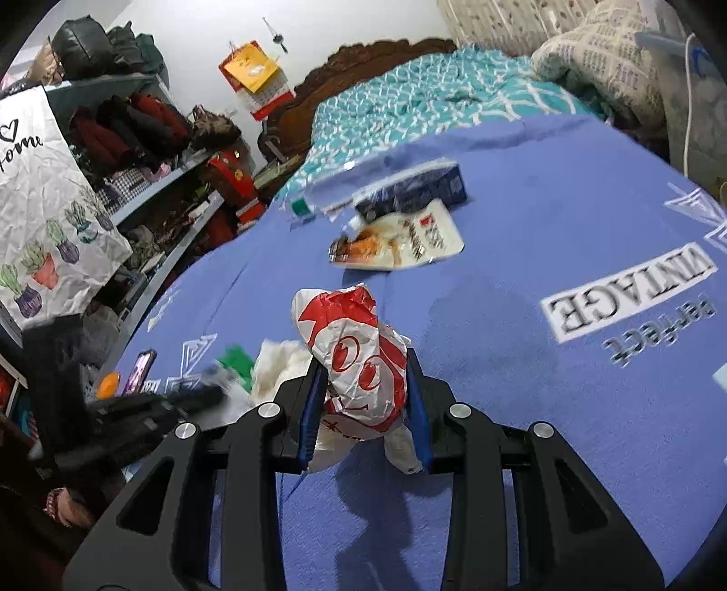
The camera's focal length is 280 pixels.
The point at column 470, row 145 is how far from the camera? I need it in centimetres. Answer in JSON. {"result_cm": 39.5}
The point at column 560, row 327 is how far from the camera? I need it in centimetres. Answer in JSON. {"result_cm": 13.7}
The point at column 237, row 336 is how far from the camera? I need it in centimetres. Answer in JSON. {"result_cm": 29.5}
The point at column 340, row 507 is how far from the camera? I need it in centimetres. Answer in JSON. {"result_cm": 12.2}
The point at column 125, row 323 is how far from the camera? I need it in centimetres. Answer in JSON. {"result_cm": 80.0}
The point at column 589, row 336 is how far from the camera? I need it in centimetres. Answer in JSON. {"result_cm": 12.1}
